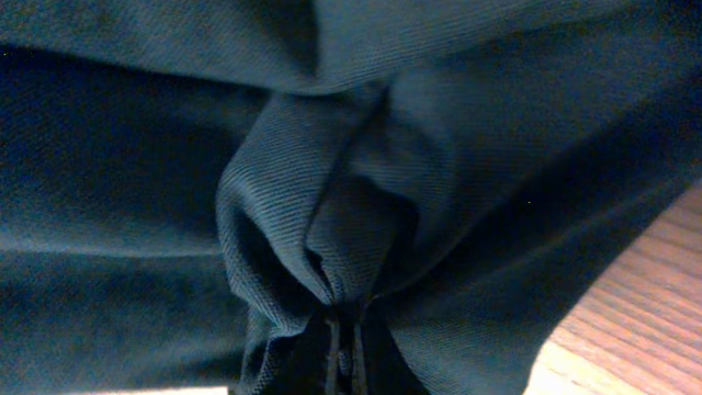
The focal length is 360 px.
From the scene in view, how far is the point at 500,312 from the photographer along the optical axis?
10.4 centimetres

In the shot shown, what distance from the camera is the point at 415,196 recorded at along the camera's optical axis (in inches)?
3.69

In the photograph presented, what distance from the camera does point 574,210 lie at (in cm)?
9.3

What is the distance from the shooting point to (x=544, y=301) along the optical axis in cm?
10.3

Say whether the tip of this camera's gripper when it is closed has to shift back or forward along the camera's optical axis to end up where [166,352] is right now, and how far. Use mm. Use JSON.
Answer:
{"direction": "forward", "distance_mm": 26}

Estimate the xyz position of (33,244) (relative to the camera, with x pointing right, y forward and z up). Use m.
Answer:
(-0.081, 0.091, -0.012)

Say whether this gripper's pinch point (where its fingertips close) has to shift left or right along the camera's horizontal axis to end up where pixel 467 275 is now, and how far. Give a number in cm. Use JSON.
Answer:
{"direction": "right", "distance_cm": 3.4}

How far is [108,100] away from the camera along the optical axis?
0.089 m

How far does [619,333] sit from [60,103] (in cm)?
16.0

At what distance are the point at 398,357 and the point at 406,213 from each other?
0.040m

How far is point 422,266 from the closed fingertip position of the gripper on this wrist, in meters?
0.026

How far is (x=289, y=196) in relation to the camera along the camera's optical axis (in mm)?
86

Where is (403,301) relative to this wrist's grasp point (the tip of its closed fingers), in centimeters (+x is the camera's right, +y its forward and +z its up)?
(1.6, 0.6, 0.5)

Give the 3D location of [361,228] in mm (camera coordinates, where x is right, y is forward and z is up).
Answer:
(3, 88, -8)

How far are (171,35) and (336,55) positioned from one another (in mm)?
38

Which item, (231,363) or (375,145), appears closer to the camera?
(375,145)

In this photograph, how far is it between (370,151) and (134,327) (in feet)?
0.322

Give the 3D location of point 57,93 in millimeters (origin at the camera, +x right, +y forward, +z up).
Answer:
(-69, 84, 24)

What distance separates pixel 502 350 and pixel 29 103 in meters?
0.141

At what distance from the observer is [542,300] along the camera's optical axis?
103 mm

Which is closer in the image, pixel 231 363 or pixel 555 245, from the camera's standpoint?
pixel 555 245

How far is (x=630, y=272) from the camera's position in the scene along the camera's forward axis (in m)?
0.097

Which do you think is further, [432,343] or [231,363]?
[231,363]

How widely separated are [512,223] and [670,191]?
1.48 inches

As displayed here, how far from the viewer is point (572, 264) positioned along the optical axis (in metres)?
0.099
